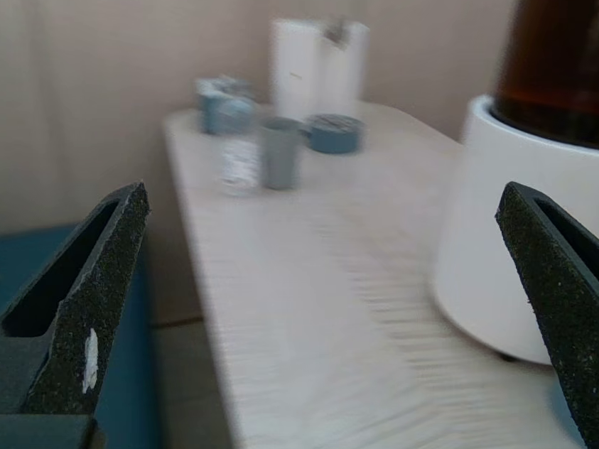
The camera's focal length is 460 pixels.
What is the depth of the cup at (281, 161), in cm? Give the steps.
Actual size ~ 12.6 cm
Edges: (281, 117), (281, 189)
Apparent size = 189 - 117 = 72 px
Distance from the camera = focal length * actual size / apparent size = 460 * 12.6 / 72 = 80.5 cm
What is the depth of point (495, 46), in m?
1.451
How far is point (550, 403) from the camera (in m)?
0.433
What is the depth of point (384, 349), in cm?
49.5
